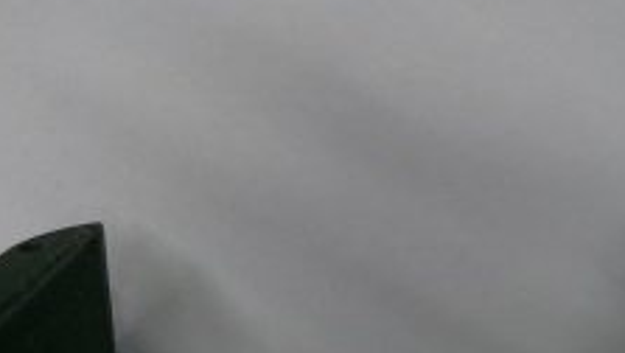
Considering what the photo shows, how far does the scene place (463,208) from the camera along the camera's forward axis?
111mm

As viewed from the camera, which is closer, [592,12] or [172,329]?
[172,329]

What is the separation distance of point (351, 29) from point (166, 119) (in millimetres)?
42

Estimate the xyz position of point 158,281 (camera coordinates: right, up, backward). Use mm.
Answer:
(-27, -19, -108)

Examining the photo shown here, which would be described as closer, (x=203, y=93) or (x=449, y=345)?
(x=449, y=345)

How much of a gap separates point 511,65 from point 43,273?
0.094m

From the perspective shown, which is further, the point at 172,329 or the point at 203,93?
the point at 203,93

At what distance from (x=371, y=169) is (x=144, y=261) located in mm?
45

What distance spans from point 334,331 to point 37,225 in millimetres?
58

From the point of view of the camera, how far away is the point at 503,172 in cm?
11.3

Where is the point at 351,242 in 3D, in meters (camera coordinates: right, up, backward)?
(0.007, -0.012, -0.109)

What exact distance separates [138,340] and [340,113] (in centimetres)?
5.6

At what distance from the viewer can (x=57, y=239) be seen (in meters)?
0.083

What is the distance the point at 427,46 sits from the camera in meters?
0.125

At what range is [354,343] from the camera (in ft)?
0.333

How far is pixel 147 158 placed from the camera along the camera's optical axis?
0.388ft

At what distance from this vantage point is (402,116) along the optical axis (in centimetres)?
11.9

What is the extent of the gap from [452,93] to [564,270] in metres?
0.040

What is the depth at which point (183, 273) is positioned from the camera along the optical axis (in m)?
0.109

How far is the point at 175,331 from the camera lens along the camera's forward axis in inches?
3.93

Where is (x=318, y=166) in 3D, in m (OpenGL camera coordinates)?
(0.001, 0.002, -0.116)
